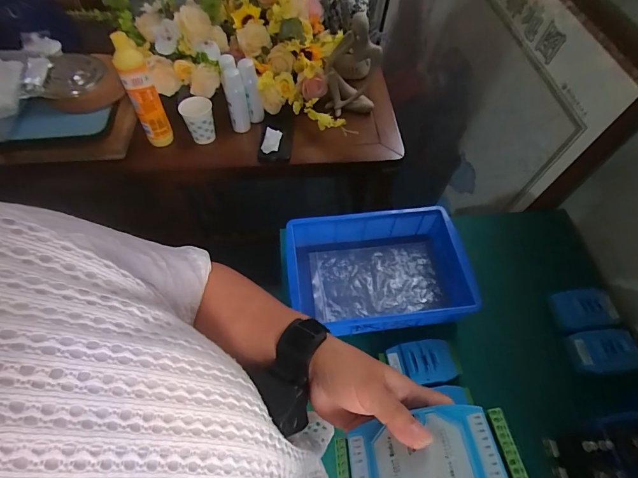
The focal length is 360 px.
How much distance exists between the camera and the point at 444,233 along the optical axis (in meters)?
0.684

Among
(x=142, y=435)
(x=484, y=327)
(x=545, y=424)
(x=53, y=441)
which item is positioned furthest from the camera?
(x=484, y=327)

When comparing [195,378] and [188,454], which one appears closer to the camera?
[188,454]

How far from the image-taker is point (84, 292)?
0.671 ft

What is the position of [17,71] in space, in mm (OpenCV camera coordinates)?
(-713, -397, 855)

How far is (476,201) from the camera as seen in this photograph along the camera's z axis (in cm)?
103.8

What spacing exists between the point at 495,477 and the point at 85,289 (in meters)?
0.276

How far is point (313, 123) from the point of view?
0.901 m

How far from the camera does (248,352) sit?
12.89 inches

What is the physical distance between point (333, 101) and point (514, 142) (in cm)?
45.9

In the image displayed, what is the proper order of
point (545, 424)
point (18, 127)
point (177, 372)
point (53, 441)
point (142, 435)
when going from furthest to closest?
point (18, 127) > point (545, 424) > point (177, 372) > point (142, 435) > point (53, 441)

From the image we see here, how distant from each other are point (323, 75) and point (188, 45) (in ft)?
1.041

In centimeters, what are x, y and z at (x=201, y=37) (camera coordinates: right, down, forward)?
(-28.3, -48.7, 87.2)

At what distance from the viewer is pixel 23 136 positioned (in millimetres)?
825

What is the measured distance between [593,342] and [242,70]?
0.873 metres

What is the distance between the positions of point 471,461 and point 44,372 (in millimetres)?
255

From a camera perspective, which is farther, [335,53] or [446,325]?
[335,53]

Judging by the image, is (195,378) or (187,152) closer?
(195,378)

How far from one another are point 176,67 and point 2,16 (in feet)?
2.004

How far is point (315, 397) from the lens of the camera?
299mm

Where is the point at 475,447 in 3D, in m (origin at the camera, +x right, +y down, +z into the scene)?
(0.106, 0.142, 0.245)

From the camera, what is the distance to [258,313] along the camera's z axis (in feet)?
1.119

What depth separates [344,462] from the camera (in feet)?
0.879
